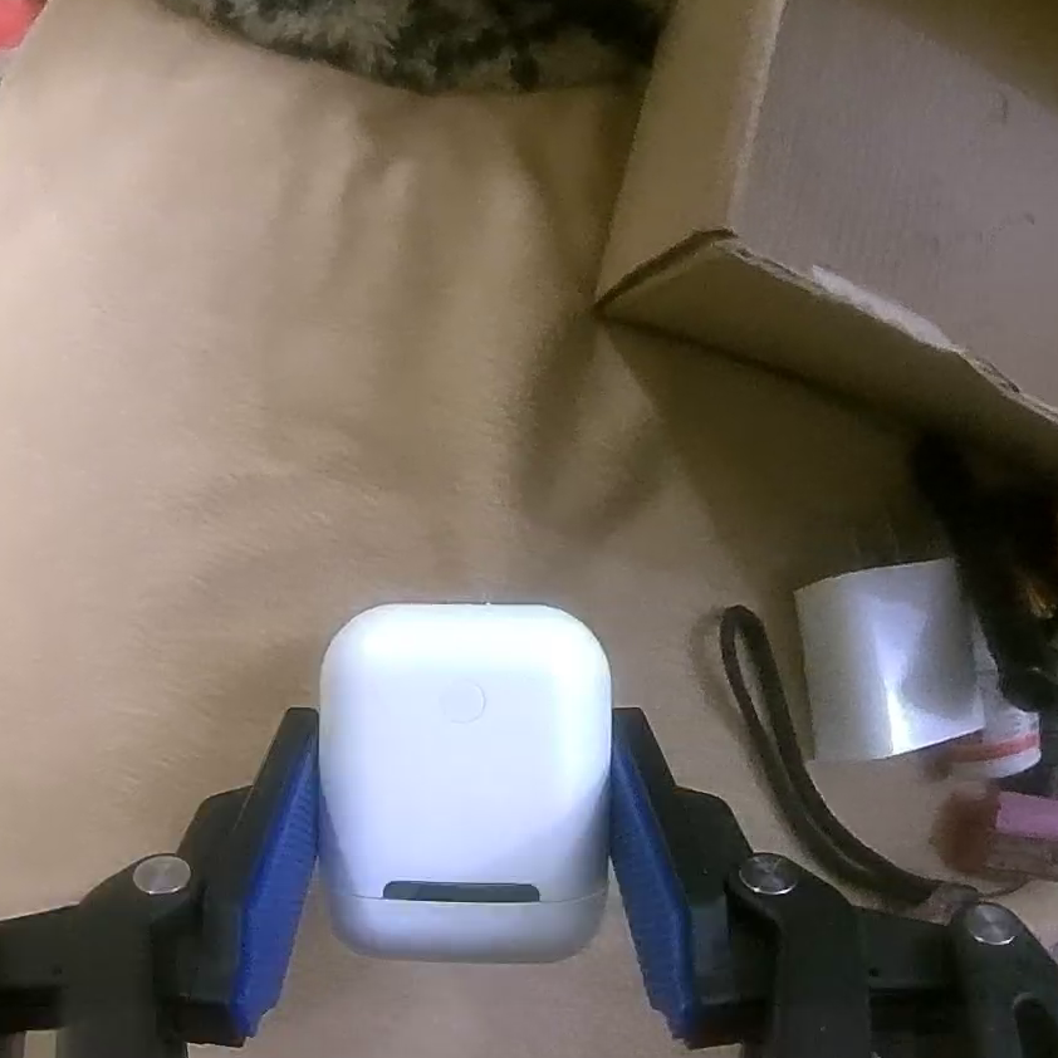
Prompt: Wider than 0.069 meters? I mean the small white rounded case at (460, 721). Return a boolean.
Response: False

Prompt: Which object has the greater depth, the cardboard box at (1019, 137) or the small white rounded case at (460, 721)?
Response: The cardboard box

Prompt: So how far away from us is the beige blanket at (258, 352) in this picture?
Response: About 0.173 meters

